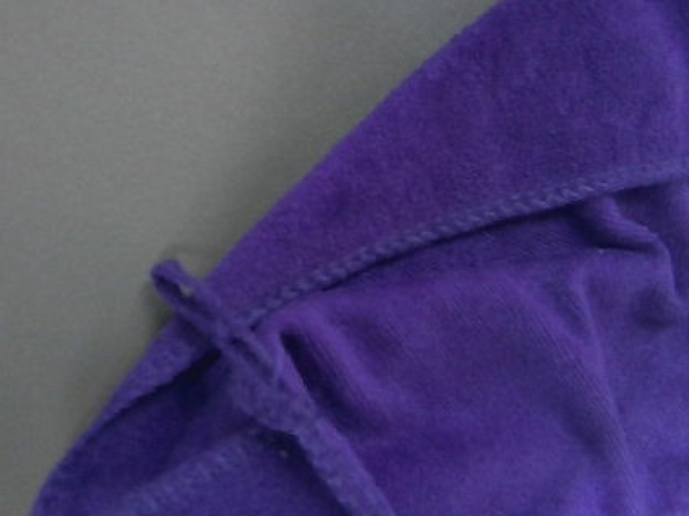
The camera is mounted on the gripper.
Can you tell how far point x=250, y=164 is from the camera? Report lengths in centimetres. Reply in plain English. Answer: 17.6 cm or so.
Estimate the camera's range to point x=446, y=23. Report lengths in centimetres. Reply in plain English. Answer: That's 18.5 cm.
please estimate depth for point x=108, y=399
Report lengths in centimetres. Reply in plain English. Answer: Looks like 17.4 cm.
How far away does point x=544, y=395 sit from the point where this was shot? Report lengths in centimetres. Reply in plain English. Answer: 18.4 cm.
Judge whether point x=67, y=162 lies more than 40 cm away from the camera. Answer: no
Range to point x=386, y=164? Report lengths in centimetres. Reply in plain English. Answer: 17.6 cm.
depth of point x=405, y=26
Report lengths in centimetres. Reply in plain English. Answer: It's about 18.2 cm away.
